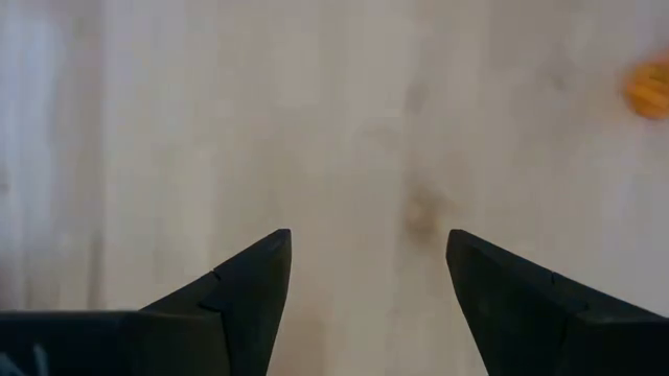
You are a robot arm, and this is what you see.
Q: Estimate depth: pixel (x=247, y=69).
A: 24.4 centimetres.
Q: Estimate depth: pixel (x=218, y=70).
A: 24.8 centimetres.
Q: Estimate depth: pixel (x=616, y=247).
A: 21.2 centimetres.
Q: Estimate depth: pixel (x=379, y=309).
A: 24.1 centimetres.
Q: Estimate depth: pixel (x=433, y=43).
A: 22.1 centimetres.
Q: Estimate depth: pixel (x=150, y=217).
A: 26.7 centimetres.
